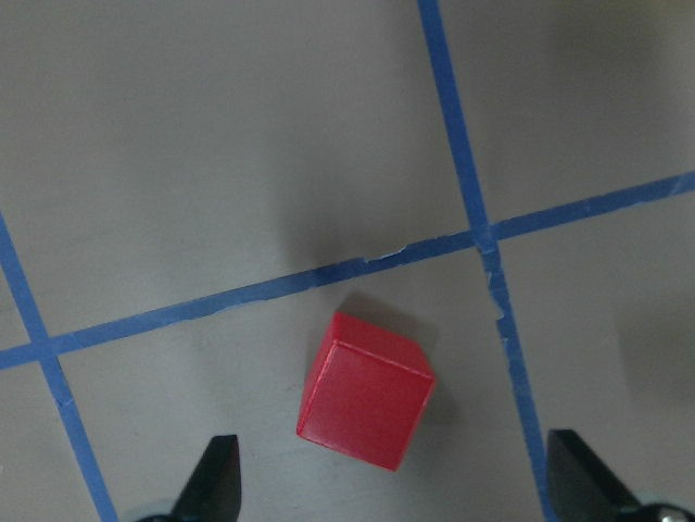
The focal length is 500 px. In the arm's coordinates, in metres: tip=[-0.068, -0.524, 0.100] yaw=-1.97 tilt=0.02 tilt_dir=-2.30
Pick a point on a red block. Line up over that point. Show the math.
Red block: pixel (364, 393)
Where the gripper would land: (377, 380)
Gap right in the image ≈ -0.005 m
Gap up in the image ≈ -0.005 m
Image right, in the arm's axes = (cos(yaw), sin(yaw)) = (cos(-1.97), sin(-1.97)) = (-0.389, -0.921)
Image up, in the arm's axes = (-sin(yaw), cos(yaw)) = (0.921, -0.389)
Move = gap right × image right + gap up × image up = -0.005 × (-0.389, -0.921) + (-0.005) × (0.921, -0.389) = (-0.003, 0.007) m
Goal = tip + move = (-0.068, -0.524) + (-0.003, 0.007) = (-0.071, -0.517) m
Length of the move = √((-0.003)² + 0.007²) = 0.008 m
Lined up already (within 0.02 m)? 0.008 < 0.02, so yes
